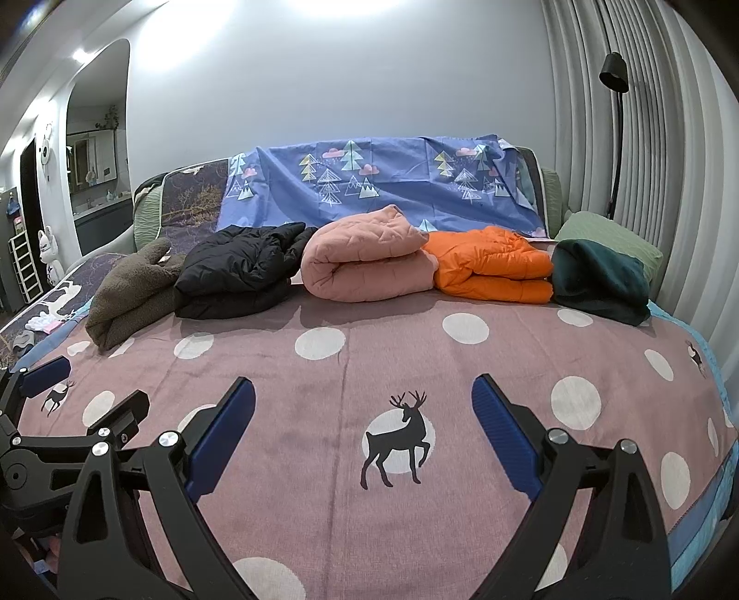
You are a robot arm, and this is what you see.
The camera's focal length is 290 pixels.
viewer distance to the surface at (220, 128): 121.9 cm
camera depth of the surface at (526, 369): 29.7 cm
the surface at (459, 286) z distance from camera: 44.3 cm
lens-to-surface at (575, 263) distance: 41.5 cm
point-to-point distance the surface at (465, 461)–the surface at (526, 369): 14.8 cm
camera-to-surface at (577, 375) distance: 27.1 cm
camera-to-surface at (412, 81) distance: 110.5 cm
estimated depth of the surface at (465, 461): 21.2 cm
